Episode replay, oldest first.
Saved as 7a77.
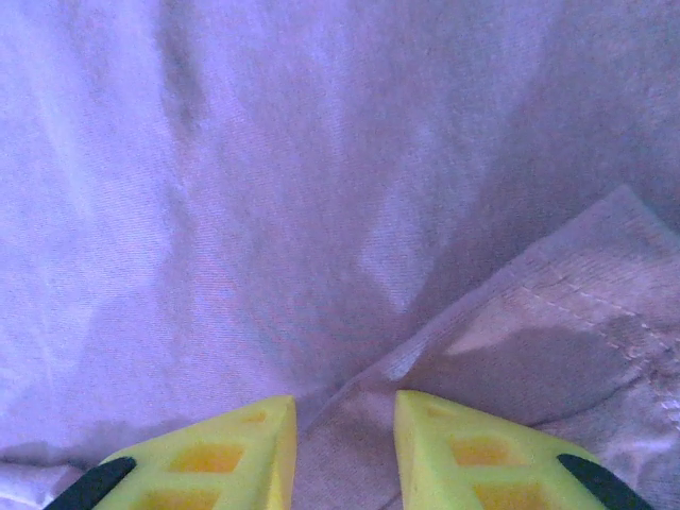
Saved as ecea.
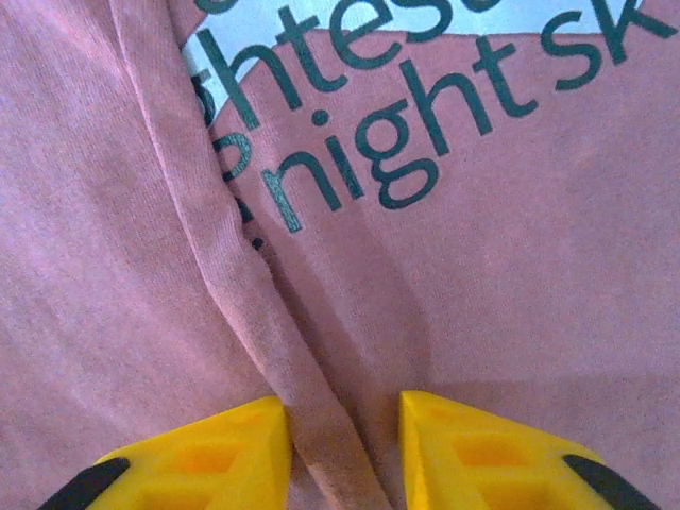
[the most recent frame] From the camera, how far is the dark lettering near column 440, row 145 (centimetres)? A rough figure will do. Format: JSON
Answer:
{"value_cm": 8}
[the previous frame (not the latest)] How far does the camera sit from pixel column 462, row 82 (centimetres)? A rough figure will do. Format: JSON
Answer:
{"value_cm": 8}
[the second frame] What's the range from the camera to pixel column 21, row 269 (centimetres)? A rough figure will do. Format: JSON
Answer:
{"value_cm": 8}
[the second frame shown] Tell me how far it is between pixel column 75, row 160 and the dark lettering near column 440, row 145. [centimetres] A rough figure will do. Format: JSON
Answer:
{"value_cm": 7}
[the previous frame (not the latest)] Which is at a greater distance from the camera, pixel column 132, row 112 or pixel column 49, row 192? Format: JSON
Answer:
{"value": "pixel column 49, row 192"}
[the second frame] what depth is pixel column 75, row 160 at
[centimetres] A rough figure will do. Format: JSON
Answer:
{"value_cm": 8}
